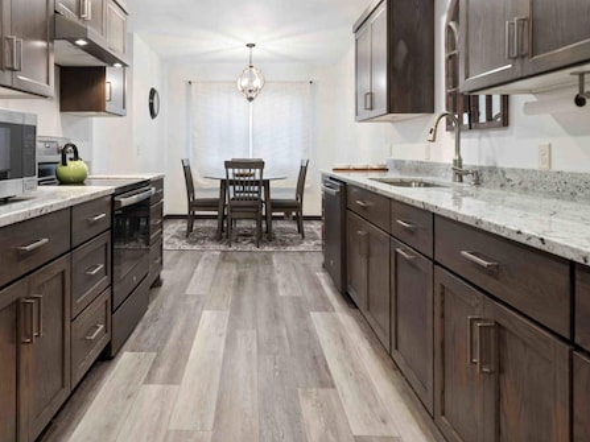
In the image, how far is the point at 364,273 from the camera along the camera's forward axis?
2.77 metres

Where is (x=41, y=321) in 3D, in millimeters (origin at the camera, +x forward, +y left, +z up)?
(1484, 853, -337)

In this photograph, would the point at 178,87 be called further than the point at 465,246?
Yes

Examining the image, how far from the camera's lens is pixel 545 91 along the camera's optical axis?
2.01 metres

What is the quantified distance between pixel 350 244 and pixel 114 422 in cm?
187

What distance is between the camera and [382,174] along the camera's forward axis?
12.6ft

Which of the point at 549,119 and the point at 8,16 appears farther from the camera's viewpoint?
the point at 549,119

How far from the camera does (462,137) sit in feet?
9.60

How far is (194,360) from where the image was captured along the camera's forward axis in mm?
2353

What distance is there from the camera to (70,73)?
9.98 ft

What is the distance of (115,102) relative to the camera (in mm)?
3294

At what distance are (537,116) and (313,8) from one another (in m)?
2.96

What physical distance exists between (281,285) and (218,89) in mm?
4264

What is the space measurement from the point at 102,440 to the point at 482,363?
1331 mm

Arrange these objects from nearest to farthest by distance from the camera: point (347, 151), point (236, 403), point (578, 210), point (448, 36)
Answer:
point (578, 210), point (236, 403), point (448, 36), point (347, 151)

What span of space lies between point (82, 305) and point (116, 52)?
1.68 m

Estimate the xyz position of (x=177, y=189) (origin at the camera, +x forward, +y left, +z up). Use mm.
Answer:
(7004, 1855, 503)

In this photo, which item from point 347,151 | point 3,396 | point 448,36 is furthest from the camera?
point 347,151

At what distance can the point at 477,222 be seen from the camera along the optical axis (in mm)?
1319

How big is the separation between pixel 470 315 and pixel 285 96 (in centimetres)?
611

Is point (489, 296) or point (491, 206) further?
point (491, 206)

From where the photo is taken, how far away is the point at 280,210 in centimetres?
568

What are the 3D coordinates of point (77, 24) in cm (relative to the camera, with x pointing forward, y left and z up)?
(210, 108, 97)
